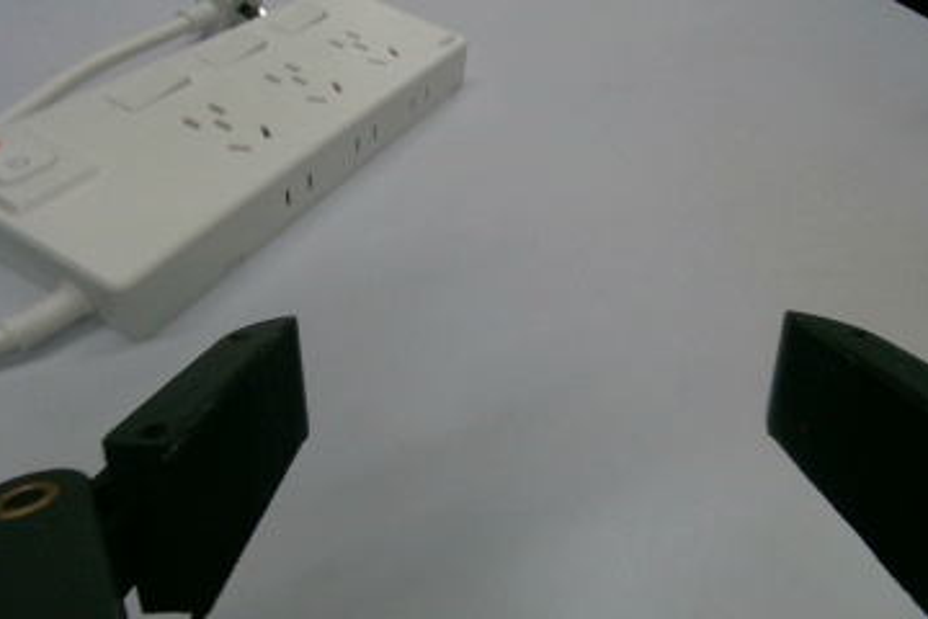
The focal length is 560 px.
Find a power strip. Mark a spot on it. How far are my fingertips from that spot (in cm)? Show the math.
Where the fingertips would meet: at (525, 347), depth ≈ 11.4 cm
Power strip: at (125, 192), depth ≈ 18.0 cm
Forward = object depth - fingertip depth = 18.0 - 11.4 = 6.6 cm
Right of the fingertips ≈ -12.4 cm
Down from the fingertips ≈ -4.6 cm
Straight-line distance = √(forward² + right² + down²) = √(6.6² + (-12.4)² + (-4.6)²) = 14.8 cm
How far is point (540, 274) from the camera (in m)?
0.223
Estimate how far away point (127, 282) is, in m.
0.160
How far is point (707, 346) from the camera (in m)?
0.213
